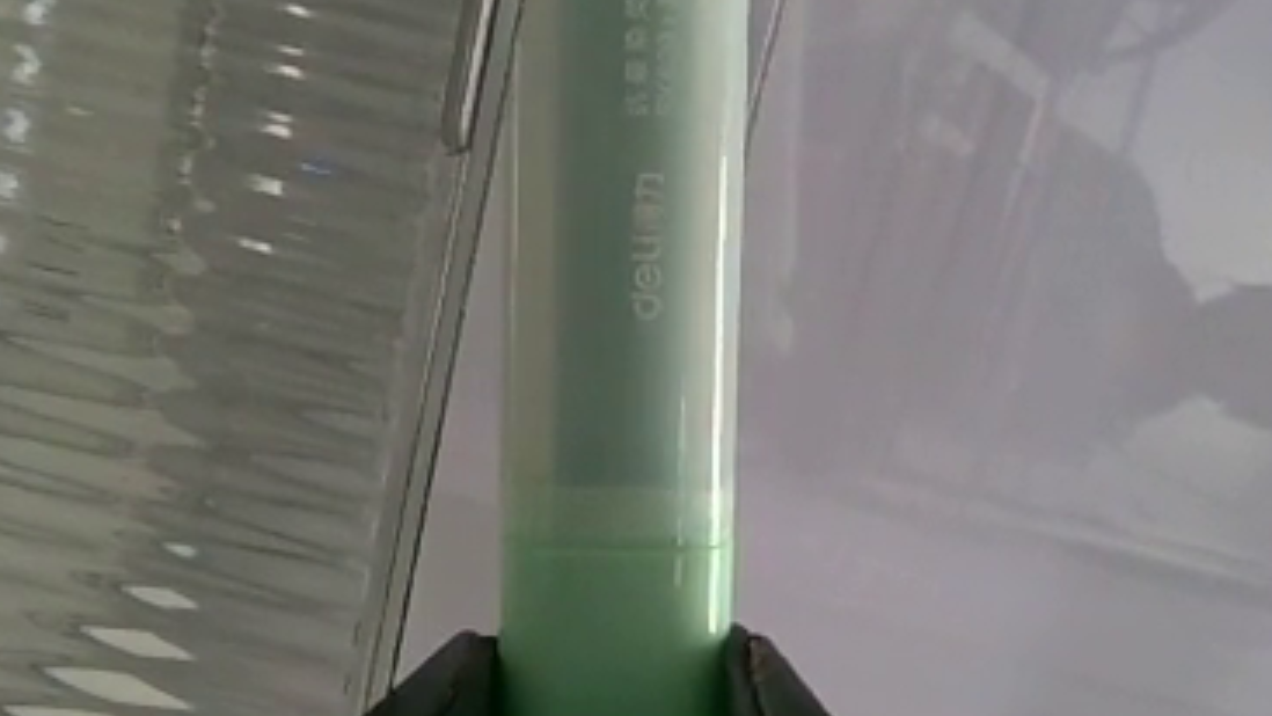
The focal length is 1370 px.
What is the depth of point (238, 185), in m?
0.11
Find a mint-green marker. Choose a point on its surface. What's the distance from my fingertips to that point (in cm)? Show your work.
Where the fingertips would meet: pixel (606, 662), depth ≈ 14.9 cm
Mint-green marker: pixel (623, 352), depth ≈ 13.2 cm
Ahead = object depth − fingertip depth = 13.2 − 14.9 = -1.7 cm
Right of the fingertips ≈ 0.2 cm
Down from the fingertips ≈ -3.2 cm
Straight-line distance = √(ahead² + right² + down²) = √((-1.7)² + 0.2² + (-3.2)²) = 3.6 cm
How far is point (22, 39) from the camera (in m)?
0.11
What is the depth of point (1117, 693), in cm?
28.5
